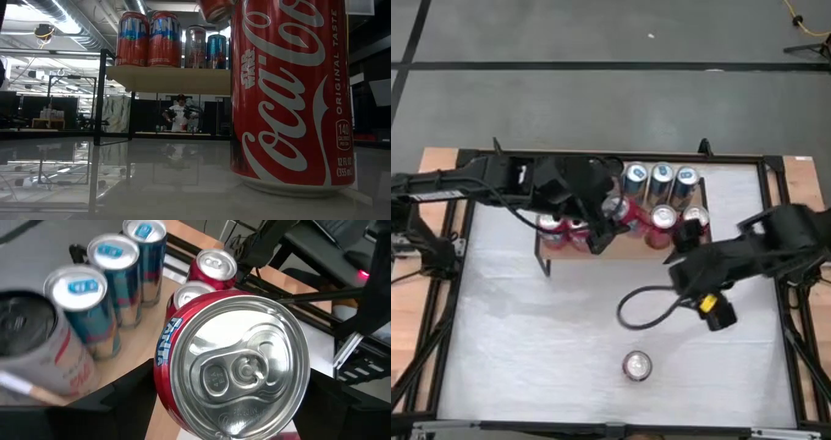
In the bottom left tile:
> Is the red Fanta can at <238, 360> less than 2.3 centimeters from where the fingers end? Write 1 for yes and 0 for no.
0
